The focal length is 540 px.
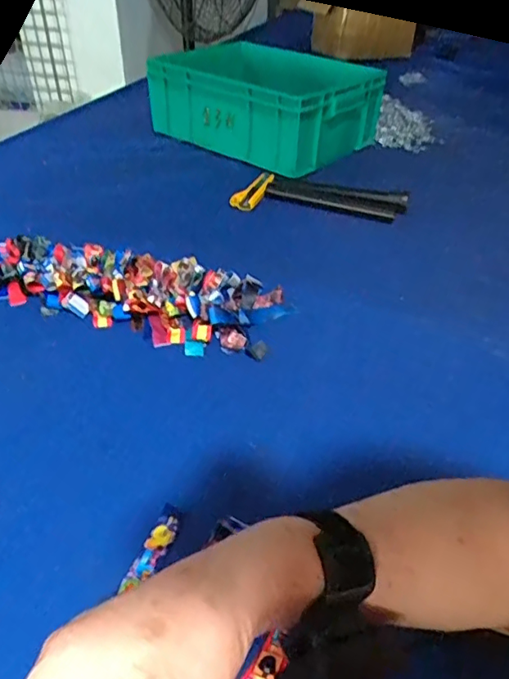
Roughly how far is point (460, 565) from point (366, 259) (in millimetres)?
629

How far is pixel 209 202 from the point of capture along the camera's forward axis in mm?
923

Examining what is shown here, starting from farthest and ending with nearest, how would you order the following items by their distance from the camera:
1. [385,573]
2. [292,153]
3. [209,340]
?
[292,153], [209,340], [385,573]

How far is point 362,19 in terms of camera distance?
5.280ft

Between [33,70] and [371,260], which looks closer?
[371,260]

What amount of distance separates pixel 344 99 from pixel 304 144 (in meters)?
0.11

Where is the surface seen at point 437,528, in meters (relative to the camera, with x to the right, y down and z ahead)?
(0.106, 0.110, 0.310)

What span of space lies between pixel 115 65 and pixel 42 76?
0.32 meters

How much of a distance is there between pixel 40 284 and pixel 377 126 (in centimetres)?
81.5

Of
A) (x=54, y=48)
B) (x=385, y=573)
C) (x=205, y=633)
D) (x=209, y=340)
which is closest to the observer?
(x=205, y=633)

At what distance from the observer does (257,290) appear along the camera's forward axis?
681mm

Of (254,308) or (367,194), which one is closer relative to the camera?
(254,308)

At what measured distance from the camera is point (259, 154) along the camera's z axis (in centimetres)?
105.8

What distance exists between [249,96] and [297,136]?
11.5cm

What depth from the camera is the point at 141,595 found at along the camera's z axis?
22.9cm

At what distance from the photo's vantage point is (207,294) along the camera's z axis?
2.150 ft

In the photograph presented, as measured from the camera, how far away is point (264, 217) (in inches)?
36.05

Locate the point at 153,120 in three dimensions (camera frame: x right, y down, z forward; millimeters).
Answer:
(-225, -488, 1195)

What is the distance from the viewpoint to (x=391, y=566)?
0.974ft

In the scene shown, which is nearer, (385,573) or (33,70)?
(385,573)

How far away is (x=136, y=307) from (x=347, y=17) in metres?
1.45

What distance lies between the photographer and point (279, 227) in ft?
2.99

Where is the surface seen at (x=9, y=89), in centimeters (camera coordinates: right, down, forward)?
(-104.3, -106.4, 228.3)
